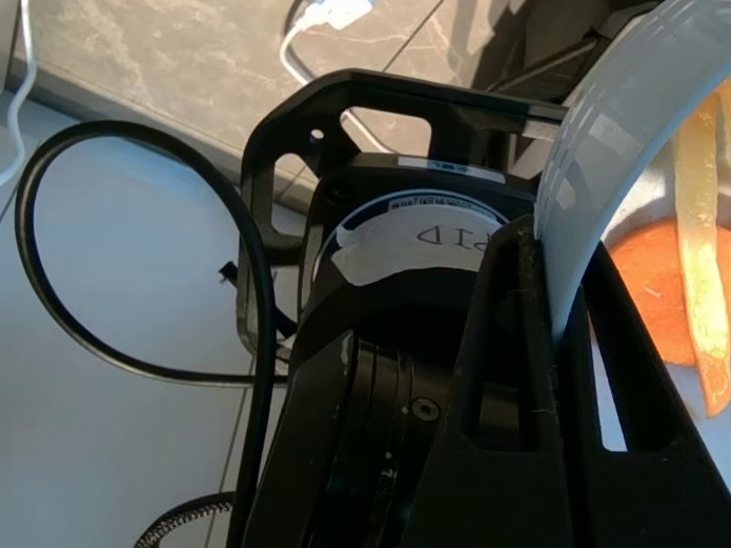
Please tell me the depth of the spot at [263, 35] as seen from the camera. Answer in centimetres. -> about 84.3 cm
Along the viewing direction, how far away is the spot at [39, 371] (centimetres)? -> about 81.6 cm
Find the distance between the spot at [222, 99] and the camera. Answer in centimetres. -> about 95.7 cm
